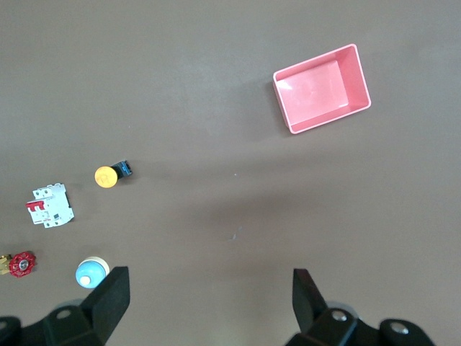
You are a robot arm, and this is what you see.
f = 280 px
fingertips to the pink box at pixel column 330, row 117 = 16.9 inches
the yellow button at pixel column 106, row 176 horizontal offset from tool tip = left by 8.1 inches
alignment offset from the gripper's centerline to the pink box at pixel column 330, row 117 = right by 7.7 inches and up by 4.8 inches
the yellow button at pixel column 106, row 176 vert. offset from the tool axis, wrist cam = up by 0.7 inches
